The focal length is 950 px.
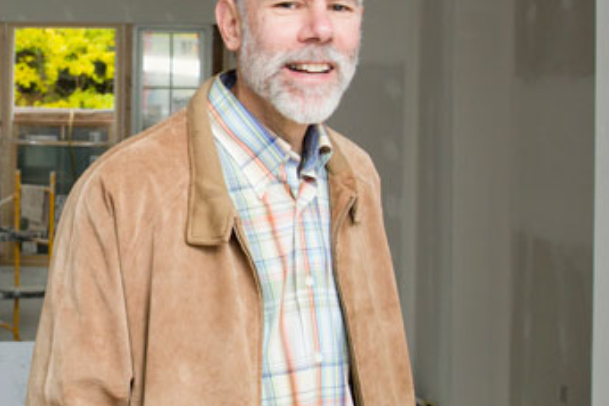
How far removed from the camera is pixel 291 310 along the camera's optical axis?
58.6 inches

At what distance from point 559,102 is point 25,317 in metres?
4.70

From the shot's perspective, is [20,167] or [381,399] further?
[20,167]

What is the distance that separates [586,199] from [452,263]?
1210 mm

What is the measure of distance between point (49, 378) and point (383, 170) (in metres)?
4.69

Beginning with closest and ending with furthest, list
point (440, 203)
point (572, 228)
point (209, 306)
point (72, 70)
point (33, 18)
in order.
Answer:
point (209, 306) → point (572, 228) → point (440, 203) → point (33, 18) → point (72, 70)

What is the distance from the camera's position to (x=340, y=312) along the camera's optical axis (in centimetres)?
154

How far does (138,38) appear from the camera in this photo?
23.2 ft

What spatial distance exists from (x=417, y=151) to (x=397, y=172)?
0.19 m

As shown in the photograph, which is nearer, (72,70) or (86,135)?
(86,135)

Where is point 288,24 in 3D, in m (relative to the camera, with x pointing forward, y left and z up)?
(1.44, 0.02, 0.27)

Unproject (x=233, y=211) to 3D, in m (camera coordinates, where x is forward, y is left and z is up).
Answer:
(1.39, 0.10, -0.01)

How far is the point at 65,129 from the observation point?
303 inches

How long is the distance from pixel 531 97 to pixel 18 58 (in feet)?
38.0

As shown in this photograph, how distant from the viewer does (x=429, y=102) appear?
558cm

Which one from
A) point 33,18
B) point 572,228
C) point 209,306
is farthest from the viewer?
point 33,18

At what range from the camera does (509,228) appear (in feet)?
16.7

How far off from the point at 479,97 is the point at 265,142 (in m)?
3.71

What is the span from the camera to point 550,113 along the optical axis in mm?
4463

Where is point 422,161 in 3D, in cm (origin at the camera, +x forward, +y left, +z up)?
(577, -71, 25)

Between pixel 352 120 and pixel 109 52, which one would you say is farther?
pixel 109 52

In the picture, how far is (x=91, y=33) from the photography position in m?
14.9

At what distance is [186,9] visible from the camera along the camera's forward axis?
7046 millimetres
